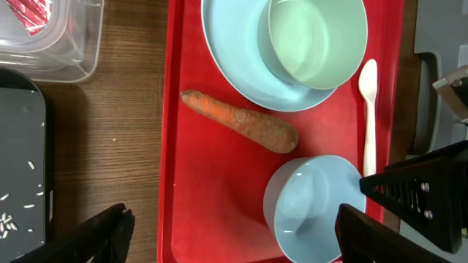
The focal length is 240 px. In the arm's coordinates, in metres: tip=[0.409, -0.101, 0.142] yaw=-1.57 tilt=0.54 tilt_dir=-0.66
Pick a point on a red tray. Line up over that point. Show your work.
Red tray: at (219, 182)
Going straight down, the gripper lands at: (180, 160)
Offset right in the picture ≈ 0.041 m
Offset up in the picture ≈ -0.025 m
Picture right, in the arm's axes = (cos(yaw), sin(yaw)) = (cos(-1.57), sin(-1.57)) = (0.001, -1.000)
Picture up, in the arm's axes = (-sin(yaw), cos(yaw)) = (1.000, 0.001)
Move = offset right · picture right + offset up · picture up = 0.041 · (0.001, -1.000) + (-0.025) · (1.000, 0.001) = (-0.025, -0.041) m
Goal = tip + move = (0.409, -0.101) + (-0.025, -0.041) = (0.384, -0.142) m
Distance to move = √((-0.025)² + (-0.041)²) = 0.048 m
Lined up before moving (within 0.02 m)? 0.048 ≥ 0.02, so no
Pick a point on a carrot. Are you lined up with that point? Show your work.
Carrot: at (241, 122)
Going straight down, the gripper lands at: (180, 160)
Offset right in the picture ≈ 0.056 m
Offset up in the picture ≈ 0.039 m
Picture right, in the arm's axes = (cos(yaw), sin(yaw)) = (cos(-1.57), sin(-1.57)) = (0.001, -1.000)
Picture up, in the arm's axes = (-sin(yaw), cos(yaw)) = (1.000, 0.001)
Move = offset right · picture right + offset up · picture up = 0.056 · (0.001, -1.000) + 0.039 · (1.000, 0.001) = (0.039, -0.056) m
Goal = tip + move = (0.409, -0.101) + (0.039, -0.056) = (0.448, -0.157) m
Distance to move = √(0.039² + (-0.056)²) = 0.068 m
Lined up (within 0.02 m)? 0.068 ≥ 0.02, so no
